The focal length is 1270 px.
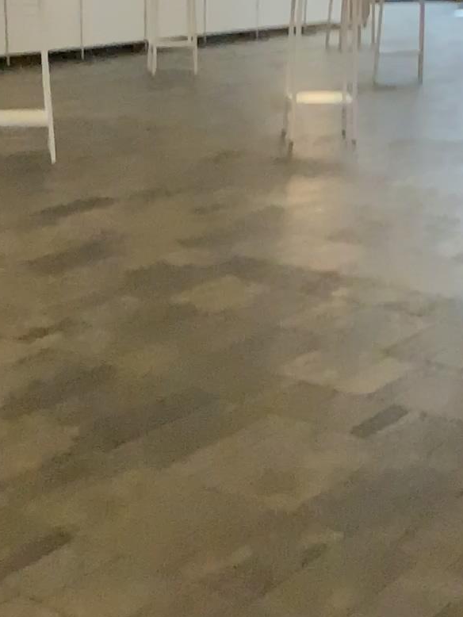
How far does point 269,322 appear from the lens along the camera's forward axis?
4953 mm

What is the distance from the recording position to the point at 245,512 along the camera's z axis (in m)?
3.40

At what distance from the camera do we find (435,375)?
4460mm

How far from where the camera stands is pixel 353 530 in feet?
10.9

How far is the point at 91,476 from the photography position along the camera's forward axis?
3.57 meters
